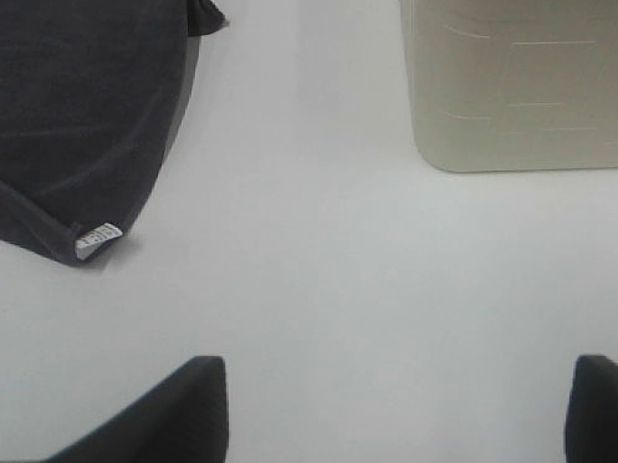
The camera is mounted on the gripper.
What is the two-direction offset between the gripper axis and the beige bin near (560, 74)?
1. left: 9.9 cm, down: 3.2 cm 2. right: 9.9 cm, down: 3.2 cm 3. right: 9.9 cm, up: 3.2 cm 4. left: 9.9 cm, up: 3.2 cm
3
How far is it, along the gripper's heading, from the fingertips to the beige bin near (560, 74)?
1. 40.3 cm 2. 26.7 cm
2
